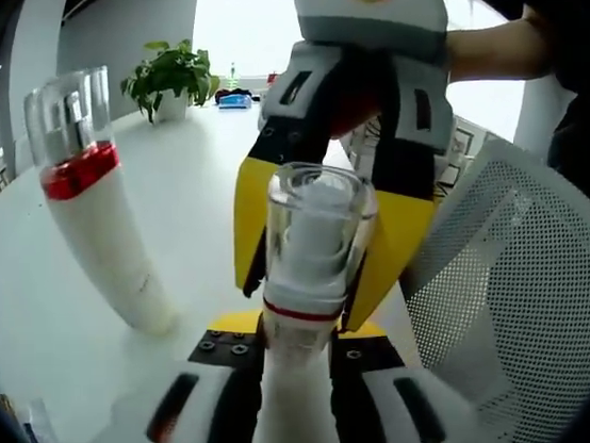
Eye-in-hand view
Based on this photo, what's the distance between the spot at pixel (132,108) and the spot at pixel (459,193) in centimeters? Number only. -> 300
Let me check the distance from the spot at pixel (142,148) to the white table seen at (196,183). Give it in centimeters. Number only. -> 29
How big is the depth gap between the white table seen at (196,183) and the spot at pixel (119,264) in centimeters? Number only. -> 22
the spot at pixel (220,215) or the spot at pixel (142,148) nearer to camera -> spot at pixel (220,215)
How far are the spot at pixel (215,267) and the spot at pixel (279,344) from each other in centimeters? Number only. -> 12
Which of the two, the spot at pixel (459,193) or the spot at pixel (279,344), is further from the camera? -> spot at pixel (459,193)
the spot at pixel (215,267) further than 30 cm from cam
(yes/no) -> no
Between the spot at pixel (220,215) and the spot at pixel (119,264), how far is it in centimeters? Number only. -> 17
